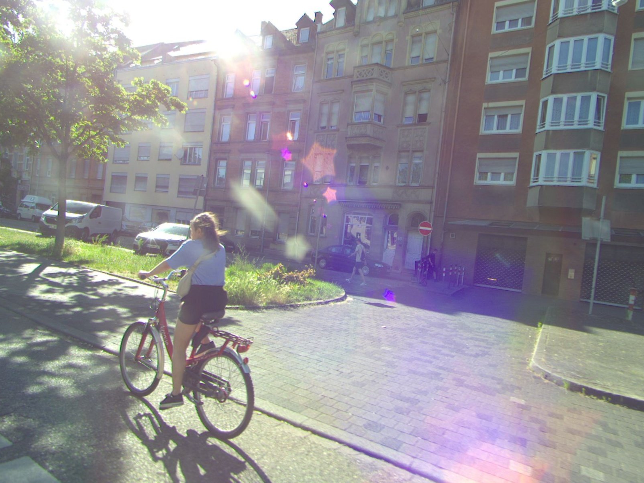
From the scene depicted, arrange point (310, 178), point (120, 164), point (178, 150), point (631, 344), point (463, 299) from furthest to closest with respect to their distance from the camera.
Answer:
point (120, 164), point (178, 150), point (310, 178), point (463, 299), point (631, 344)

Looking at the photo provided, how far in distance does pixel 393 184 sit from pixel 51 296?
19864 millimetres

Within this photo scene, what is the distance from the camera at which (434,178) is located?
75.2 feet

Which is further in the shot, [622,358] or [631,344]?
[631,344]

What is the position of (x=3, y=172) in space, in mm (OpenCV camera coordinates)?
(-37536, -7768, 49163)

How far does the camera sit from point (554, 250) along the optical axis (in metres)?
19.4

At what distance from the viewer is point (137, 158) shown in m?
38.3

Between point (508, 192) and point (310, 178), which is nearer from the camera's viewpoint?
point (508, 192)

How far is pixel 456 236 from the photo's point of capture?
22126 millimetres

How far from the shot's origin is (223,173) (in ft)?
108

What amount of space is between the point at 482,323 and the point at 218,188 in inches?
1057

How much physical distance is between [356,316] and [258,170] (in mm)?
24090

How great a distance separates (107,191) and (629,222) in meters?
42.0

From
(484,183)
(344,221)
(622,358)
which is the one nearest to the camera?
(622,358)

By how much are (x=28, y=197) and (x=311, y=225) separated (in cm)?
3929

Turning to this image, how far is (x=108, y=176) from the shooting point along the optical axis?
40.3 m

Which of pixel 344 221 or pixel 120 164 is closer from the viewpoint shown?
pixel 344 221

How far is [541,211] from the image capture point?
19.5 m

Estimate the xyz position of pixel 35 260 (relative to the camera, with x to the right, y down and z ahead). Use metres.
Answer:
(-8.03, 0.51, 11.58)

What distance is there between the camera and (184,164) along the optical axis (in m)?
35.1

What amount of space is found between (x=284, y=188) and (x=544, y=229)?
17.9m

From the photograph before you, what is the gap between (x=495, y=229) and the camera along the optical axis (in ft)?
63.8

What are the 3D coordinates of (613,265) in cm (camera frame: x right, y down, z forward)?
(1627, 128, 2134)
